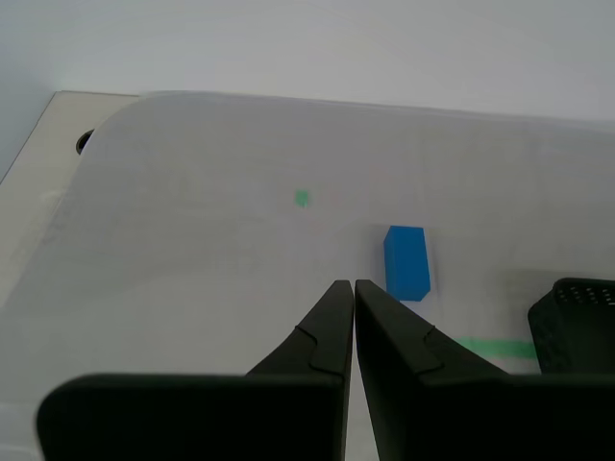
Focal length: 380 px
Okay, how far behind the spot at x=22, y=413 does the spot at x=320, y=192 sit?
Answer: 15.6 cm.
Okay, how far behind the spot at x=412, y=351 does the spot at x=91, y=351 sit?
Answer: 32.4 cm.
Okay, how far behind the spot at x=185, y=296 does the spot at x=355, y=188 sit?
Answer: 9.1 cm.
Depth of the spot at x=209, y=171 from the viewer?
Answer: 52.0 cm.
What's the as-the-crow-flies distance from the spot at x=412, y=351 to the spot at x=355, y=188?
Answer: 46.1 cm.
